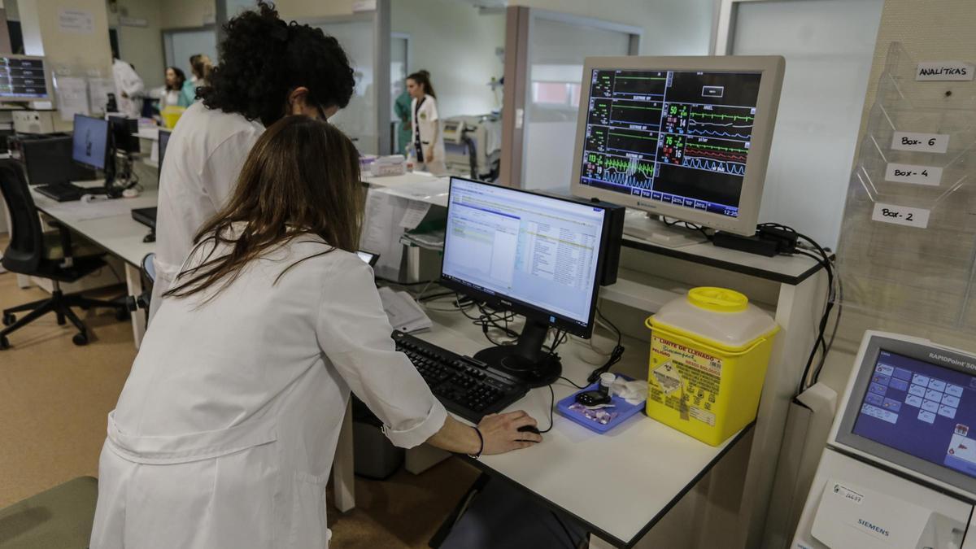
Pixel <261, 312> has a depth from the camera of 1.24 m.
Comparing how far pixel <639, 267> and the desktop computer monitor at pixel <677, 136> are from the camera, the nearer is the desktop computer monitor at pixel <677, 136>.
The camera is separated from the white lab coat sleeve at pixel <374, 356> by 1.29 m.
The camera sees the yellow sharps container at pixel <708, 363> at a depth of 1.52 m.
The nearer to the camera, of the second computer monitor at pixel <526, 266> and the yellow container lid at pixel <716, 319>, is the yellow container lid.
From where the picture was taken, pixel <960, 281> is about 1.58 m away.
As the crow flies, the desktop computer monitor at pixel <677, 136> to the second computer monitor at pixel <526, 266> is 0.43 m.
